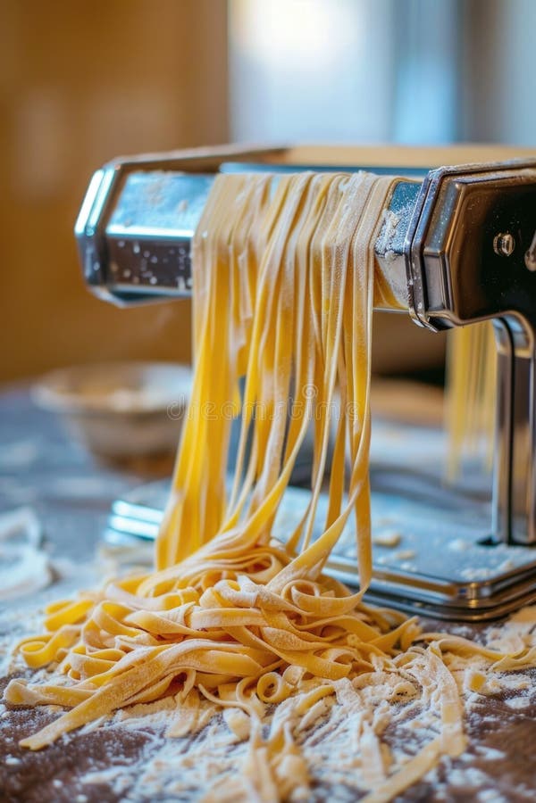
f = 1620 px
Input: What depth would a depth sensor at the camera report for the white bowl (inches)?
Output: Close to 53.8 in.
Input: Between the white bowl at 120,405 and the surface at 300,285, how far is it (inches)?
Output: It's about 15.7 in.
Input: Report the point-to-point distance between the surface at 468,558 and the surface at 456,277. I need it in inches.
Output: About 8.1 in apart.
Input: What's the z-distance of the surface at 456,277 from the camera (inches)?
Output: It's roughly 37.3 in from the lens.
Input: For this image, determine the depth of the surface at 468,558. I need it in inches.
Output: 41.5 in.
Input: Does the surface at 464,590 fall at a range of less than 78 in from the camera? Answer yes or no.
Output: yes
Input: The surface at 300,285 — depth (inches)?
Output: About 39.4 in.
